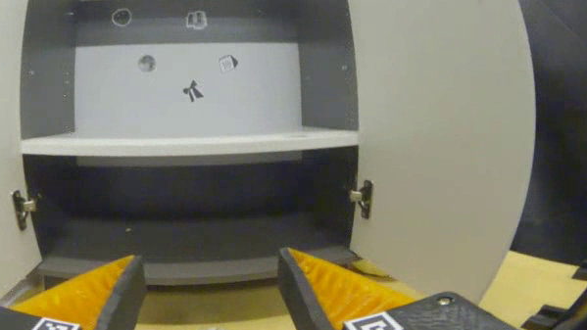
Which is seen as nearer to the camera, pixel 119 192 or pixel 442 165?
pixel 442 165

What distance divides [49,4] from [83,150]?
12.80 inches

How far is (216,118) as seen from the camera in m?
0.664

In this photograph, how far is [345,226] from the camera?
0.516m

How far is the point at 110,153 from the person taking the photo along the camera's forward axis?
1.099 ft

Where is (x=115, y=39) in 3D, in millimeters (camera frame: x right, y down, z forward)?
(-377, -300, 539)

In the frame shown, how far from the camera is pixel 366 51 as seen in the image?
16.30 inches

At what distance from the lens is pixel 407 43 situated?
331 mm

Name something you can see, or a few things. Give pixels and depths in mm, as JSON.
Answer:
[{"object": "cabinet", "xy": [189, 35], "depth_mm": 600}]

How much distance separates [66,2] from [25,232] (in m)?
0.502

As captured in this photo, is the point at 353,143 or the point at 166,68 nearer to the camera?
the point at 353,143

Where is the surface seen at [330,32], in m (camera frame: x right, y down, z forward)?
(0.078, -0.260, 0.515)

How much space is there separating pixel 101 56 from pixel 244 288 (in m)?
0.652

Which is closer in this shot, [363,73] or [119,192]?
[363,73]

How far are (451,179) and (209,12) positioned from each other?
2.014 feet

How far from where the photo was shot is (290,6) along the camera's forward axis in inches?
26.17

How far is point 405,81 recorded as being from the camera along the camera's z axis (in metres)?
0.351

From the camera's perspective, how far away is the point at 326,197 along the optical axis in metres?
0.579
